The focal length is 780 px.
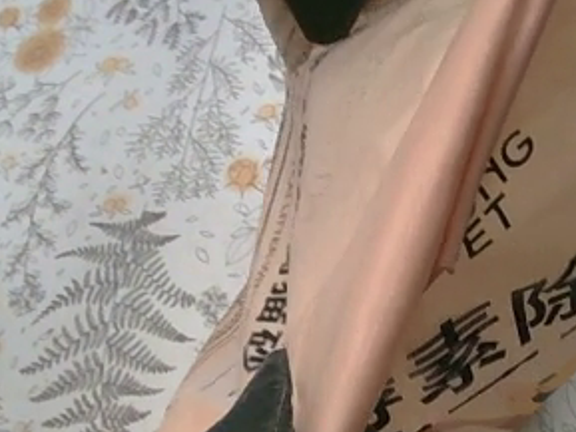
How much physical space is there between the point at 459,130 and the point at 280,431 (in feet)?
0.150

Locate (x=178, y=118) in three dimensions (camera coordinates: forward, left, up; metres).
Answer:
(0.496, 0.068, 0.060)

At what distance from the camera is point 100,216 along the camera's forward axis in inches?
18.59

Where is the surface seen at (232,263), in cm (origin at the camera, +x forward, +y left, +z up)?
(42.6, 3.0, -2.6)

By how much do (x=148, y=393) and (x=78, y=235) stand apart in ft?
0.387

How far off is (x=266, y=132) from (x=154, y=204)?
78 millimetres

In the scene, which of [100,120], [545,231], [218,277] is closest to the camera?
[545,231]

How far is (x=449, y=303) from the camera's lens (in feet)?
0.513

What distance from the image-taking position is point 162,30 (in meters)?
0.543

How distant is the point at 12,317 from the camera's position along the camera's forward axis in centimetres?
45.0

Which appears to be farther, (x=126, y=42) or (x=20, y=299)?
(x=126, y=42)

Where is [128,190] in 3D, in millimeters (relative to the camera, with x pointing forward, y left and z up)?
(476, 95, 15)

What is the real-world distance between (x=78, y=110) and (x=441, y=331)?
0.414 meters

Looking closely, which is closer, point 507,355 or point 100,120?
point 507,355

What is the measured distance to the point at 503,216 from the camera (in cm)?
15.2

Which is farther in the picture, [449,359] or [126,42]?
[126,42]

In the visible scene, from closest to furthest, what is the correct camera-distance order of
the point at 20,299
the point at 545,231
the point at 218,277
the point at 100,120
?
1. the point at 545,231
2. the point at 218,277
3. the point at 20,299
4. the point at 100,120

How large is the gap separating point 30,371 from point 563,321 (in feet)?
1.084

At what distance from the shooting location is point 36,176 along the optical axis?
19.90 inches

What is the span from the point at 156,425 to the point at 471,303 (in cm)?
26.6

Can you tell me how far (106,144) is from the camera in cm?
50.2

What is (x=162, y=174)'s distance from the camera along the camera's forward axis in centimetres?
47.5

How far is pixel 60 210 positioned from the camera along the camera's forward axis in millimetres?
484
